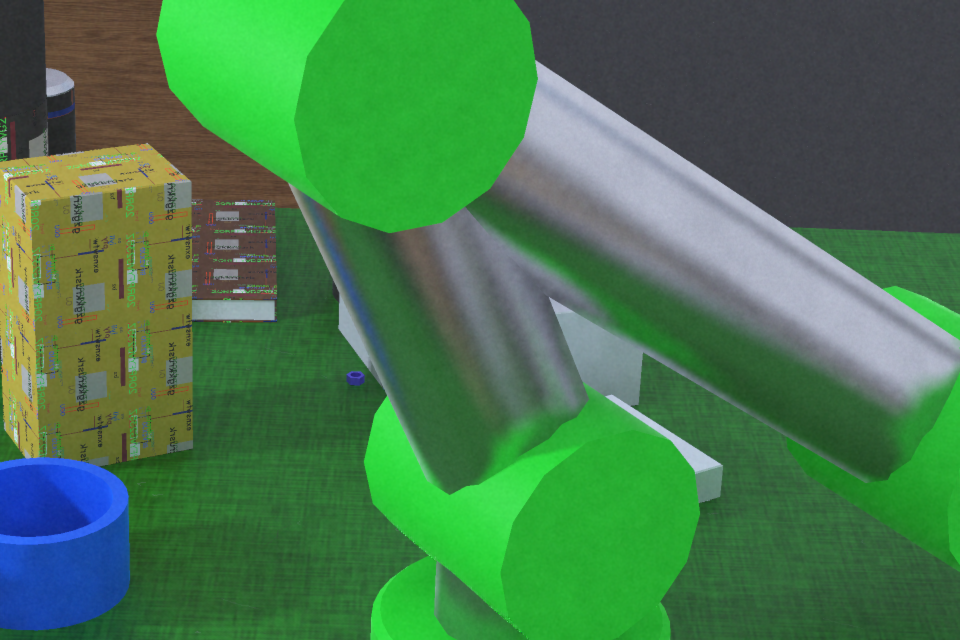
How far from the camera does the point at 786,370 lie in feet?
3.340

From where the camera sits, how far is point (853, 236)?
65.19 inches

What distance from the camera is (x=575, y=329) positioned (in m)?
1.342

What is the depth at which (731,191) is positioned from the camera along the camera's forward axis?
1005 mm

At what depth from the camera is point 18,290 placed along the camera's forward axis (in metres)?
1.240

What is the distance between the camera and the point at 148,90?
2691 millimetres

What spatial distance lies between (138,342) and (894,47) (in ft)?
10.957

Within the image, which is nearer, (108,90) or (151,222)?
(151,222)

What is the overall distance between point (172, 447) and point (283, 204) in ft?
4.838

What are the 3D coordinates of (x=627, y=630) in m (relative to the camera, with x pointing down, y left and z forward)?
(0.146, -0.070, 1.076)

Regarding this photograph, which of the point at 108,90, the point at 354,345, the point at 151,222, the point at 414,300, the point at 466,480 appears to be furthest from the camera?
the point at 108,90

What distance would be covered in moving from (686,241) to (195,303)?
22.04 inches

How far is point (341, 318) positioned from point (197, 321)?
9.3 cm

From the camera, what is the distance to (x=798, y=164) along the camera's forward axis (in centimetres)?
375.8

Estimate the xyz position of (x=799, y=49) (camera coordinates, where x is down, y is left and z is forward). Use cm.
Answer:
(-51.7, -61.0, 436.0)

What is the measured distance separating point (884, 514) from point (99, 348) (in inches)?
17.12

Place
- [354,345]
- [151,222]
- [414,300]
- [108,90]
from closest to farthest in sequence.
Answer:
[414,300], [151,222], [354,345], [108,90]

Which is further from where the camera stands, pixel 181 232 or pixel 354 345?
pixel 354 345

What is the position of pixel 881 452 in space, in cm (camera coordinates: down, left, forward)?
(6.2, -18.7, 106.5)

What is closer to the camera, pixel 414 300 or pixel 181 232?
pixel 414 300

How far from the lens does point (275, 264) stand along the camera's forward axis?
151.4 centimetres

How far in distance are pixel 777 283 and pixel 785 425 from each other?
0.086 metres

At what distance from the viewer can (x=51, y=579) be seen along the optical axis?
1.108m
